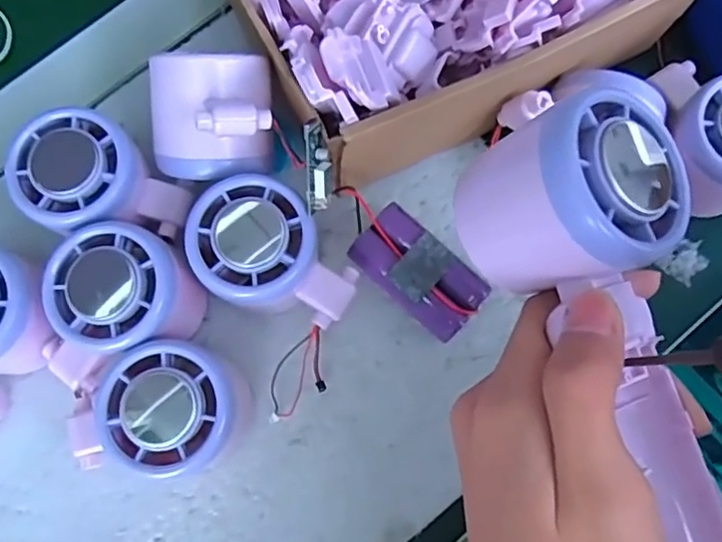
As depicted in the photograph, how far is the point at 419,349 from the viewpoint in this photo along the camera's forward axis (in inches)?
12.00

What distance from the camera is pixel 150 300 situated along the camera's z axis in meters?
0.26

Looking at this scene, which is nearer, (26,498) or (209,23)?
(26,498)

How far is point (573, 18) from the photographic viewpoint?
0.28 meters

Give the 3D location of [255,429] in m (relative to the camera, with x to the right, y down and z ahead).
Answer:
(-0.051, 0.076, 0.304)

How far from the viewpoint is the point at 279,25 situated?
28.9 cm

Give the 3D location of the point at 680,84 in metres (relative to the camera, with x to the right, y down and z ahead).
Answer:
(0.158, -0.092, 0.312)

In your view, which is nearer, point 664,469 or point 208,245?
point 664,469

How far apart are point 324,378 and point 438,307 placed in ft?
0.21

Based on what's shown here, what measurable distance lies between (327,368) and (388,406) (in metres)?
0.03

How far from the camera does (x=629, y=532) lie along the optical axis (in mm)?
166

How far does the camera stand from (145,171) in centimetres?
29.8

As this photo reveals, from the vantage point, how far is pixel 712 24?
1.065 ft

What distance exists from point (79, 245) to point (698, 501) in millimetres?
254

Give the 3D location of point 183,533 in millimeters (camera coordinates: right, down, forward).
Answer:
(-83, 123, 295)

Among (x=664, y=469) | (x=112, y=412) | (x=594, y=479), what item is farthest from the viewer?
(x=112, y=412)

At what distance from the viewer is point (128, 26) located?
35.2 cm

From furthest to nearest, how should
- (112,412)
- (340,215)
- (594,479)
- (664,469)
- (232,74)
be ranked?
(340,215) > (232,74) > (112,412) > (664,469) > (594,479)

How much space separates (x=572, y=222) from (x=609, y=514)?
0.258ft

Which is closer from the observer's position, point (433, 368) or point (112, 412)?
point (112, 412)

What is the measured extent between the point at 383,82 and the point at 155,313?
0.446 ft

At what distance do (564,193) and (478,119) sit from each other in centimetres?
14.2

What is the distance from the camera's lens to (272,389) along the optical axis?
30.5cm
